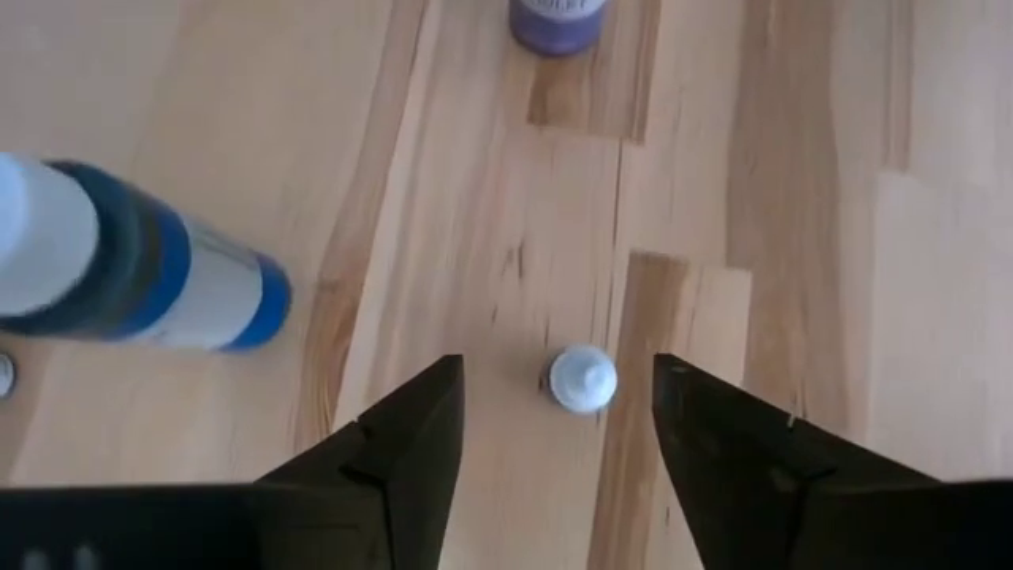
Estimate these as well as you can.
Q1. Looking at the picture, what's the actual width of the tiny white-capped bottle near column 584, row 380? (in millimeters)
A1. 20 millimeters

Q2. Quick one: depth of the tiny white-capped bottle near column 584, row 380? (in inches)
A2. 5.2 inches

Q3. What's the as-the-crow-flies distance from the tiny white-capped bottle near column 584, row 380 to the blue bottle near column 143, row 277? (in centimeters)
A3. 10.0 centimeters

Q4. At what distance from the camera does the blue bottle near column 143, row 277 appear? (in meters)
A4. 0.100 meters

